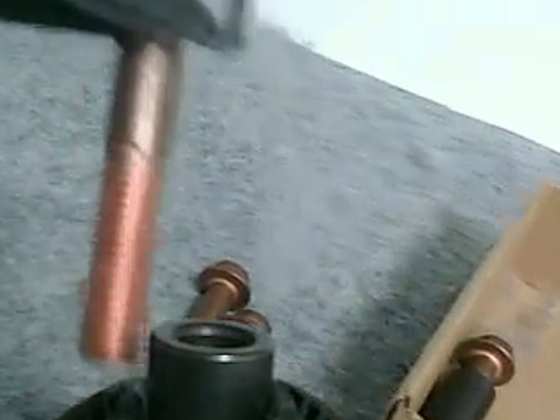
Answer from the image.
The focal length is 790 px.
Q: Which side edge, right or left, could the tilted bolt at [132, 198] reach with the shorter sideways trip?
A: Left
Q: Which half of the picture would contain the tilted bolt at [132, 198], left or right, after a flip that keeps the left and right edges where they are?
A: Left
